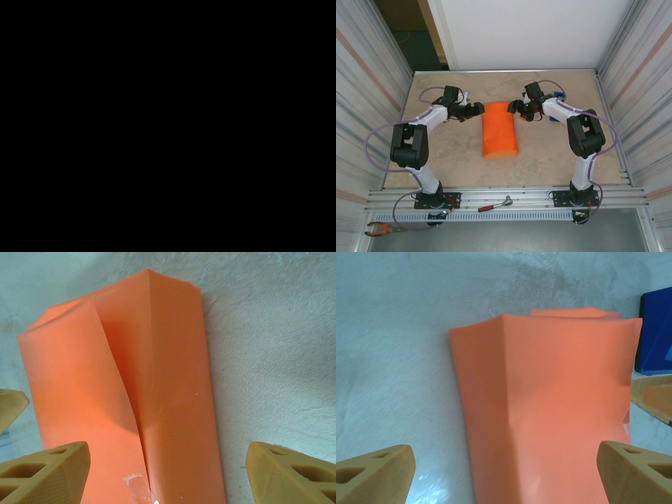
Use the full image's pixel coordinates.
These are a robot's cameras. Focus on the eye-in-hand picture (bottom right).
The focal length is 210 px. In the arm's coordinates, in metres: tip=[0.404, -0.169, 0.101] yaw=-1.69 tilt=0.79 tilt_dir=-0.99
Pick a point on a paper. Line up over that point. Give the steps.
Paper: pixel (546, 409)
Going straight down, the gripper lands at: (438, 421)
Error right in the picture ~ 0.043 m
Error up in the picture ~ 0.014 m
Picture right, in the arm's axes = (cos(yaw), sin(yaw)) = (cos(-1.69), sin(-1.69)) = (-0.119, -0.993)
Picture up, in the arm's axes = (-sin(yaw), cos(yaw)) = (0.993, -0.119)
Move = error right * picture right + error up * picture up = 0.043 * (-0.119, -0.993) + 0.014 * (0.993, -0.119) = (0.009, -0.044) m
Target = tip + move = (0.404, -0.169) + (0.009, -0.044) = (0.413, -0.213) m
Distance to move = sqrt(0.009**2 + (-0.044)**2) = 0.045 m
Already lined up (within 0.02 m)? 0.045 >= 0.02, so no
